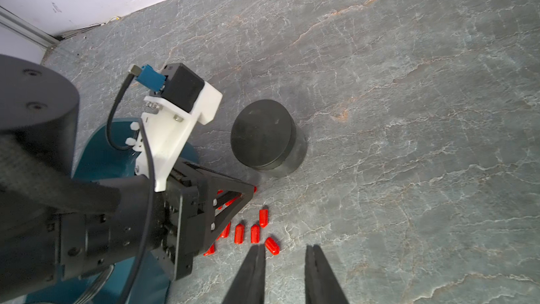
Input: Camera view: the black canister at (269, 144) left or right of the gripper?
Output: Confirmed: left.
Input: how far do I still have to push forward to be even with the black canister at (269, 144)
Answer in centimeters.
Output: The black canister at (269, 144) is 12.8 cm ahead.
